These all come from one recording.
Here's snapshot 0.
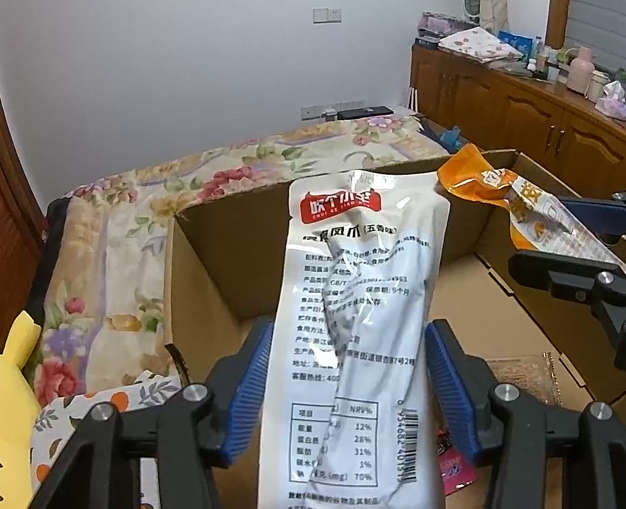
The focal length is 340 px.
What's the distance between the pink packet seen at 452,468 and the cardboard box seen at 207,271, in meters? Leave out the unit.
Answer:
0.226
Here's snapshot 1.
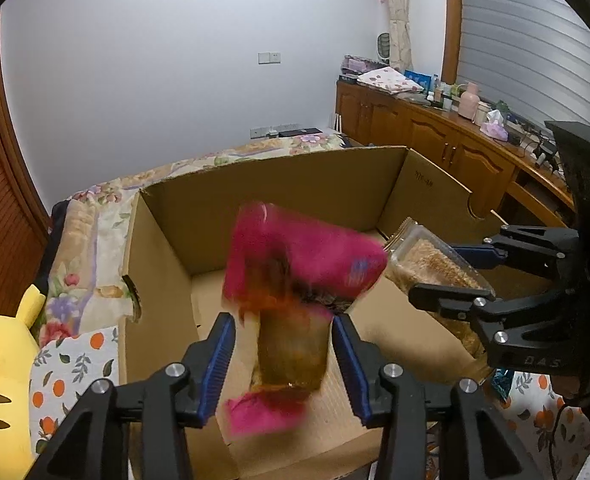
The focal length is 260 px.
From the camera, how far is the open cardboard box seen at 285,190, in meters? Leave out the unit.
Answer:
0.263
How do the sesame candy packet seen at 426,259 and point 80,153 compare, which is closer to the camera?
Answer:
sesame candy packet seen at 426,259
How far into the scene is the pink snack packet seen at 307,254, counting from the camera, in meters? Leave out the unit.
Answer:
0.122
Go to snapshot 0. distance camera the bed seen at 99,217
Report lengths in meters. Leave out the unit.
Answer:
0.812
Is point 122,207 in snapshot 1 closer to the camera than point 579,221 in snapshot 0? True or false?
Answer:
False
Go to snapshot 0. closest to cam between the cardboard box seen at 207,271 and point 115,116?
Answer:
cardboard box seen at 207,271
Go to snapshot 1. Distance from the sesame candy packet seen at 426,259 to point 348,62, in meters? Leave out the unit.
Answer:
2.116
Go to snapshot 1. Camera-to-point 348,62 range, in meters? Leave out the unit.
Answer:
1.695
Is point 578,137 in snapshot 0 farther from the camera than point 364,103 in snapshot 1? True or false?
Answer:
False
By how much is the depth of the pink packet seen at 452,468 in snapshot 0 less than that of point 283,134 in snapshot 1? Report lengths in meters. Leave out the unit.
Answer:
1.781
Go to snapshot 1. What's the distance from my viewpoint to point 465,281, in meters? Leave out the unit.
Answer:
0.148
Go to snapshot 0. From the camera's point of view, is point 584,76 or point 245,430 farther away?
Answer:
point 584,76
